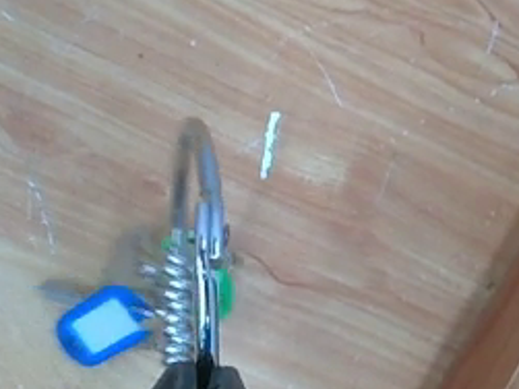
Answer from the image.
Prompt: Which way should I slide the picture under the crop box to centre the blue tag at (100, 327), left or right? Format: JSON
Response: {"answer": "right"}

Prompt: Would the blue tag at (100, 327) get closer to the centre if the camera's view shifted left? Format: JSON
Response: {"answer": "yes"}

